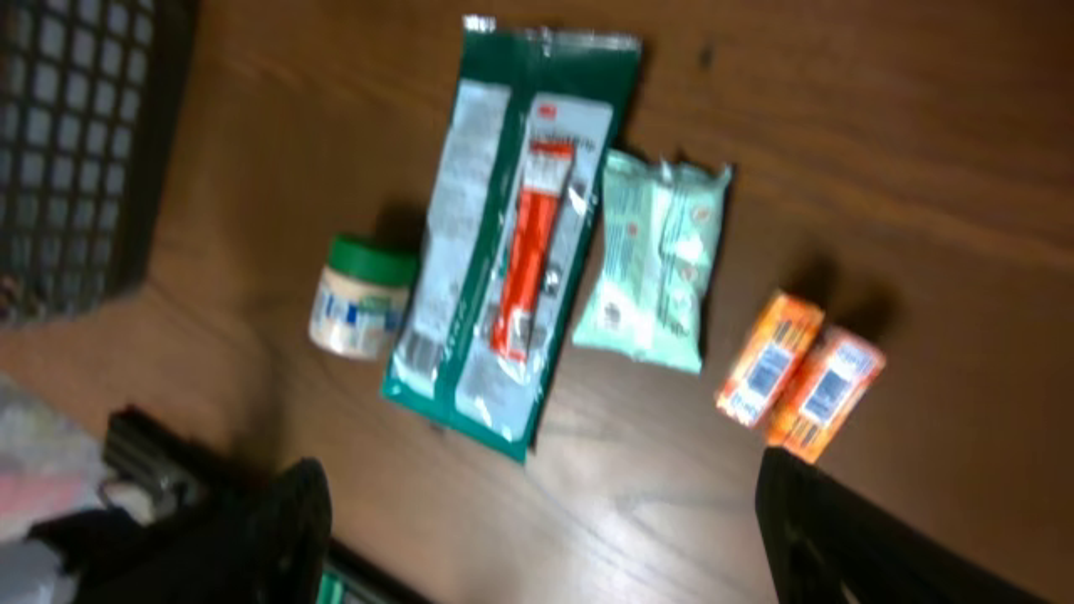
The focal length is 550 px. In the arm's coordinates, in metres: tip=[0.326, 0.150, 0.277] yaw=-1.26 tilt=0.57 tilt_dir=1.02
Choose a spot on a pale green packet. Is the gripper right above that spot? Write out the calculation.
Pale green packet: at (640, 324)
Spot straight below the gripper: (700, 353)
Error right in the picture: about -0.036 m
Error up in the picture: about 0.018 m
Picture right, in the arm's axes = (cos(yaw), sin(yaw)) = (cos(-1.26), sin(-1.26)) = (0.306, -0.952)
Picture up, in the arm's axes = (-sin(yaw), cos(yaw)) = (0.952, 0.306)
Move = error right * picture right + error up * picture up = -0.036 * (0.306, -0.952) + 0.018 * (0.952, 0.306) = (0.006, 0.040) m
New position = tip + move = (0.326, 0.150) + (0.006, 0.040) = (0.332, 0.190) m
Distance to move = sqrt(0.006^2 + 0.040^2) = 0.040 m
Lined up (within 0.02 m)? 0.040 >= 0.02, so no
